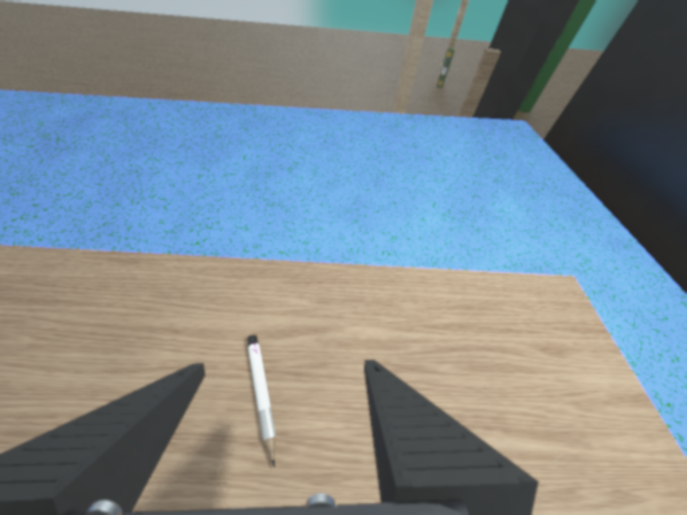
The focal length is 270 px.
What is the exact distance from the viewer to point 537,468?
0.188m

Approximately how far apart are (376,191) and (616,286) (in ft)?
0.946

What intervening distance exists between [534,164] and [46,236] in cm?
64.8

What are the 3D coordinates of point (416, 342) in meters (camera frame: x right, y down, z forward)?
(0.064, 0.075, 0.238)

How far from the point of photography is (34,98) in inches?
17.63

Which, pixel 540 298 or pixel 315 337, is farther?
pixel 540 298

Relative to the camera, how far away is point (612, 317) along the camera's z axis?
0.883 ft

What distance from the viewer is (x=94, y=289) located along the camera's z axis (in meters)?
0.247

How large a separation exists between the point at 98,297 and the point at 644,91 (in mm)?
733

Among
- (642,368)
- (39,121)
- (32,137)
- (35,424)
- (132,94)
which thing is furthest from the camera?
(132,94)

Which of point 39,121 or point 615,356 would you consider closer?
point 615,356

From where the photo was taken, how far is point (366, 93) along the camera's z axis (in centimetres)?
234.8

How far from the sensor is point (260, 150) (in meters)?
0.403

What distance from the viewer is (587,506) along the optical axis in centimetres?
17.8

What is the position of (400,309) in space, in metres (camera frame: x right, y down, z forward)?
(0.054, 0.049, 0.257)

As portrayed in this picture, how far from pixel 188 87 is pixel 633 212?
2744 mm

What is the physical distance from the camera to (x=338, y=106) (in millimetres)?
2148

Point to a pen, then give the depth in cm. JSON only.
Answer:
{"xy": [262, 396], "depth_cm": 19.6}
